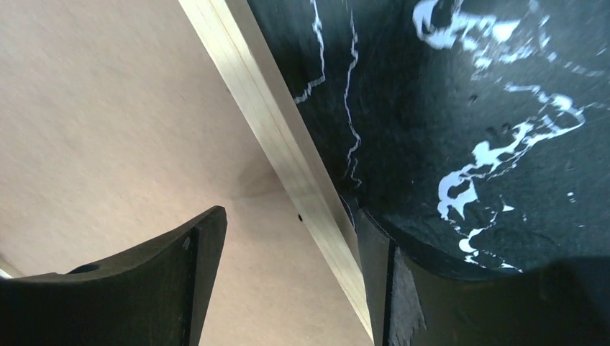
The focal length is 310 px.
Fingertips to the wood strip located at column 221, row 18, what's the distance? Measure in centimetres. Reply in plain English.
Straight-line range from the fingertips to the wood strip located at column 221, row 18: 8.6 centimetres.
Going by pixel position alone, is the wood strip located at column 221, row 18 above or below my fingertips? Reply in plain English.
In the picture, the wood strip located at column 221, row 18 is above the fingertips.
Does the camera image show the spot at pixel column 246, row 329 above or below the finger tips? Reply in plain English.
In the camera image, the spot at pixel column 246, row 329 is below the finger tips.
